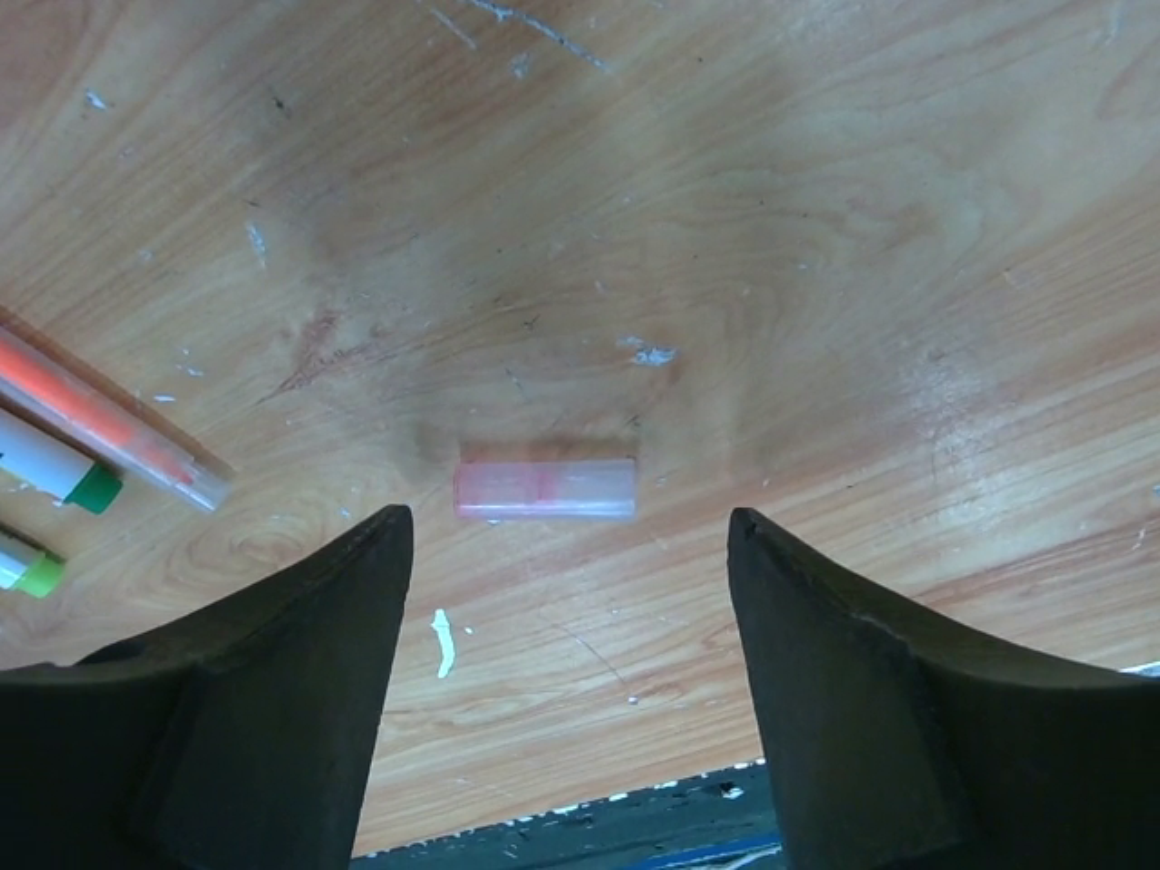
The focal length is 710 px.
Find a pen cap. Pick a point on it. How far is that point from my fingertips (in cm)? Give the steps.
Where the fingertips would meet: pixel (544, 523), depth: about 14.9 cm
Pen cap: pixel (586, 488), depth: about 14.9 cm
Forward = object depth - fingertip depth = 14.9 - 14.9 = 0.0 cm
Right of the fingertips: about 0.9 cm
Down from the fingertips: about -0.7 cm
Distance = sqrt(forward^2 + right^2 + down^2) = sqrt(0.0^2 + 0.9^2 + (-0.7)^2) = 1.1 cm
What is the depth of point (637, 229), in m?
0.121
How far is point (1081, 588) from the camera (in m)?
0.182
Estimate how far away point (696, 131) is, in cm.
11.1
